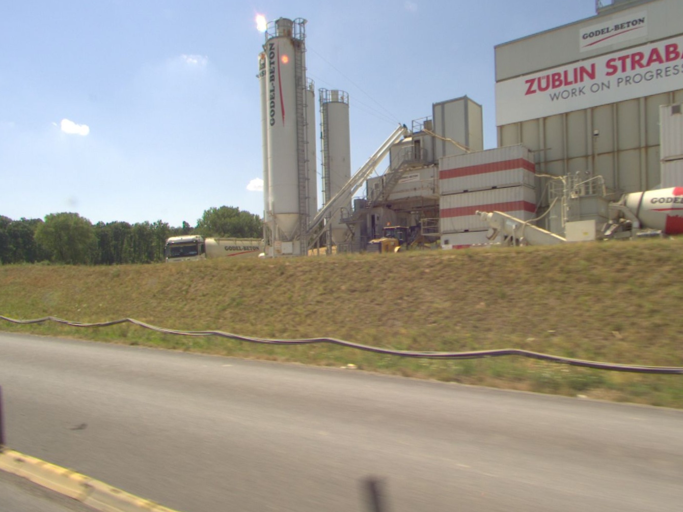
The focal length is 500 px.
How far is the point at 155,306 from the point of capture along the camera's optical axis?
62.5ft

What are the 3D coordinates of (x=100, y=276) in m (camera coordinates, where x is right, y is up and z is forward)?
(-11.34, -0.94, 24.60)

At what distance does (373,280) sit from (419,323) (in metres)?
2.94

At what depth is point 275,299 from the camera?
16.1 m

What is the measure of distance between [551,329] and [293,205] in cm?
2750

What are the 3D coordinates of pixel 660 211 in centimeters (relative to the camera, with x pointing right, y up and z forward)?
(1518, 202, 2276)

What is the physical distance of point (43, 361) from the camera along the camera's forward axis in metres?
9.96

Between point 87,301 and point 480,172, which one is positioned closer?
point 87,301

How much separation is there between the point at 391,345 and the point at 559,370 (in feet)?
12.4

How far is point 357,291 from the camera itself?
14.8 m

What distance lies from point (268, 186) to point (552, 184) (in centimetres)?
2194

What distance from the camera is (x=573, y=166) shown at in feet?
108

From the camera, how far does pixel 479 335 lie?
36.1ft

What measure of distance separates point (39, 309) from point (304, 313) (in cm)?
1484

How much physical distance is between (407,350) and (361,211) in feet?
94.6

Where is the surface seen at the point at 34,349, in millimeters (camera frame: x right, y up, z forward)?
(-6793, -2019, 11637)

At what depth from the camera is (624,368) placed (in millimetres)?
8678

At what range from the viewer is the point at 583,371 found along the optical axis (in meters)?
8.51

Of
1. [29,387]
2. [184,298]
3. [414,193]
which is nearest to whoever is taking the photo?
[29,387]

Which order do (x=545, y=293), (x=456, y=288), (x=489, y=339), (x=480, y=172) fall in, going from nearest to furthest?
(x=489, y=339) → (x=545, y=293) → (x=456, y=288) → (x=480, y=172)

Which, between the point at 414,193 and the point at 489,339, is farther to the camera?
the point at 414,193

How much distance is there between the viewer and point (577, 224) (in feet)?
82.9

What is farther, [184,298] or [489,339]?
[184,298]
